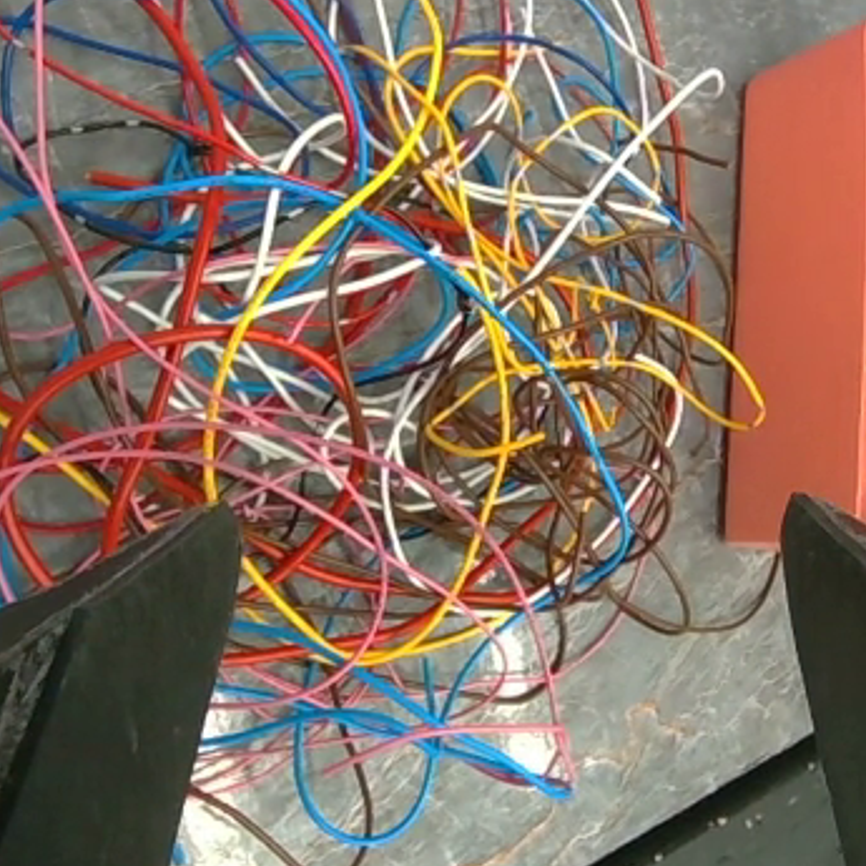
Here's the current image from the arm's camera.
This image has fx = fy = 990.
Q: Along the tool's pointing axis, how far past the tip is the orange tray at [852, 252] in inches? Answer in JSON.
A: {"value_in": 6.9}
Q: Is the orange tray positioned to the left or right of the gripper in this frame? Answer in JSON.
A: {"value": "right"}
